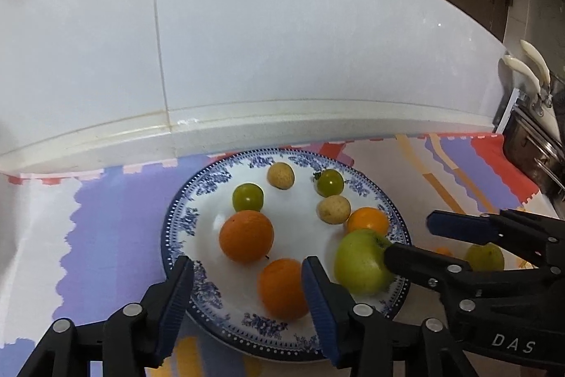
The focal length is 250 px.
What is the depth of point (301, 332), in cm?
14.6
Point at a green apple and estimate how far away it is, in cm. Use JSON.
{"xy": [361, 271], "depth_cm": 14.7}
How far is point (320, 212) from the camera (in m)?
0.218
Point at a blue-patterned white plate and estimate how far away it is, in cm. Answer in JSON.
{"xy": [226, 305], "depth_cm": 16.0}
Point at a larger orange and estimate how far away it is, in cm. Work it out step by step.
Position in the image: (246, 234)
Endpoints: (221, 249), (271, 224)
Size in the image = √((271 - 221)² + (249 - 224)²) = 56 px
Real size ≈ 4.0 cm
Distance = focal length × real size / size in the image = 250 × 4.0 / 56 = 17.9 cm
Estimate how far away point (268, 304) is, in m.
0.148
